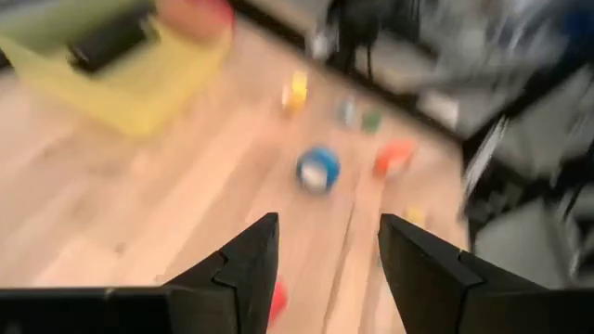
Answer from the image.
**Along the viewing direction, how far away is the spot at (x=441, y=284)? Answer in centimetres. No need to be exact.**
Its depth is about 7 cm.

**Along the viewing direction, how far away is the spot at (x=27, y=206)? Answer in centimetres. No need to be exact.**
Its depth is about 30 cm.

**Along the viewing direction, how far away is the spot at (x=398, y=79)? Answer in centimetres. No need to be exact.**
Its depth is about 78 cm.

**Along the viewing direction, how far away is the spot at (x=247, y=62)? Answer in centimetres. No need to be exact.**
Its depth is about 58 cm.

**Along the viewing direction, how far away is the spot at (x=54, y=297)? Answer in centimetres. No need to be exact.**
Its depth is about 4 cm.

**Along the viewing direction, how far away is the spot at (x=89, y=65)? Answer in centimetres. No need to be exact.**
Its depth is about 40 cm.

